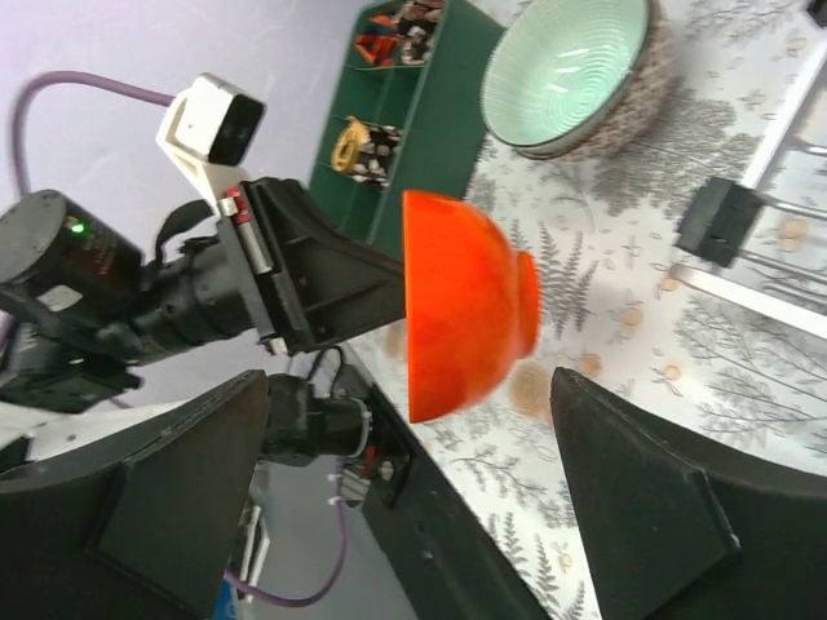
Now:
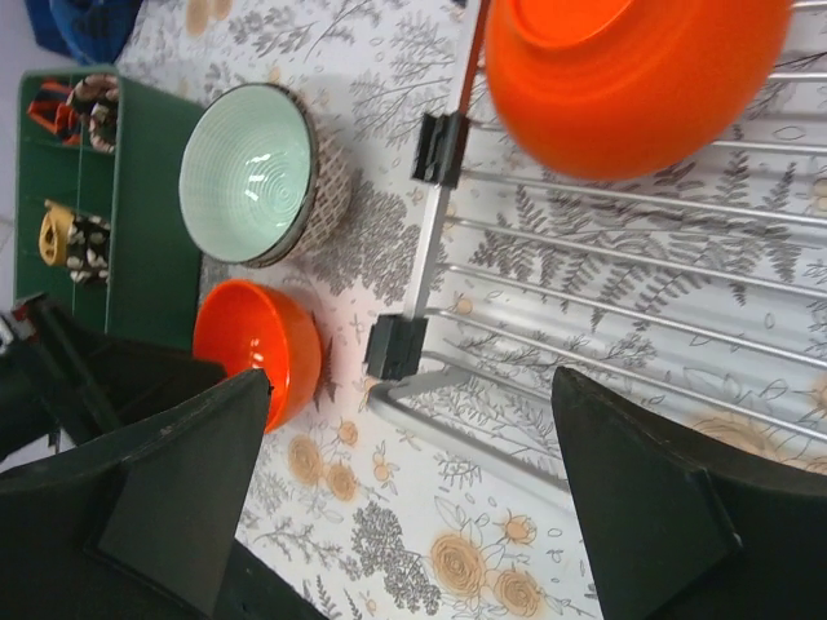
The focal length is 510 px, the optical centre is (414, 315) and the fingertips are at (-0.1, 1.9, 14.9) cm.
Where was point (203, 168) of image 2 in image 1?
[511, 63]
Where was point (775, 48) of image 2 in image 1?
out of view
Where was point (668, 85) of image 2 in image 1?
out of view
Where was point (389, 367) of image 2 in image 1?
[708, 239]
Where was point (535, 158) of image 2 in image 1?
out of view
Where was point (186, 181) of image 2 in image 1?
[493, 73]
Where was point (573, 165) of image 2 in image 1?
out of view
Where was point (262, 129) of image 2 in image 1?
[586, 22]
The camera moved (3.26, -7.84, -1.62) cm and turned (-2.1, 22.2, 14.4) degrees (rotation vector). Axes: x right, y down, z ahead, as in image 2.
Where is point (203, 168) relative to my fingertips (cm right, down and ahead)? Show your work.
Match in image 1: (511, 63)
Lens distortion: small
Without the rotation = (511, 63) rotated by (2.1, -22.2, -14.4) degrees = (241, 41)
Parallax in y = 41 - 168 = -127 px
Pixels from centre = 41 - 315 = -274 px
Depth = (focal length · move down - pixels from centre · move ahead) / parallax = (510 · (-7.84) - (-274) · (-1.62)) / (-127) = (-3998.4 - 443.88) / (-127) = -4442.28 / (-127) = 35.0 cm
Right of the camera ≈ -14.6 cm
Down from the camera ≈ -10.2 cm
Offset = (right, down, depth) - fingertips = (-14.6, -10.2, 35.0) - (-0.1, 1.9, 14.9) = (-14.5, -12.1, 20.1) cm
Would the fingertips close on that exact spot? no
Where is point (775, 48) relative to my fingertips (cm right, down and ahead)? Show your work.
Match in image 1: out of view, so can't triangulate
Depth ≈ 16.4 cm
Right of the camera ≈ 11.8 cm
Down from the camera ≈ -8.7 cm
Offset = (right, down, depth) - fingertips = (11.8, -8.7, 16.4) - (-0.1, 1.9, 14.9) = (11.9, -10.6, 1.5) cm
Would the fingertips close on that exact spot? no
